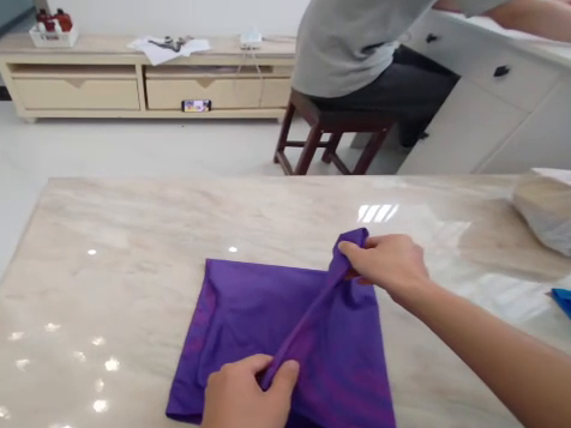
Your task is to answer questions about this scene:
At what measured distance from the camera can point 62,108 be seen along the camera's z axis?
5.672 feet

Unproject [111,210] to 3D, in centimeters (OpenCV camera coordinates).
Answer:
(-33.8, -1.2, 67.7)

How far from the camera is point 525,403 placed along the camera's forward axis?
0.303 meters

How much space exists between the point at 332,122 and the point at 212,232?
2.737ft

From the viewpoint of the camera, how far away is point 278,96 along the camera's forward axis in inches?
79.64

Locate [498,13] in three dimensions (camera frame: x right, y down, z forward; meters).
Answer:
(0.432, -0.565, 0.996)

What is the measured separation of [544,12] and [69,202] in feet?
3.552

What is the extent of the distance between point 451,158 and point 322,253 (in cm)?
84.6

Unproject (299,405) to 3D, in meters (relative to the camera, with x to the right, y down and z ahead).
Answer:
(0.013, 0.261, 0.374)

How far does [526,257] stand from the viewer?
0.797m

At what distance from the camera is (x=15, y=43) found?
1.469 meters

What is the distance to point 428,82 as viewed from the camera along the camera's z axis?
131.3 cm

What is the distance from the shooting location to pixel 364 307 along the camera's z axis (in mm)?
580

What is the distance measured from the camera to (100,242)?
59.9cm

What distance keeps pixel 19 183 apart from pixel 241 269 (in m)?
1.650

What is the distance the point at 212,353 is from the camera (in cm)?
46.5
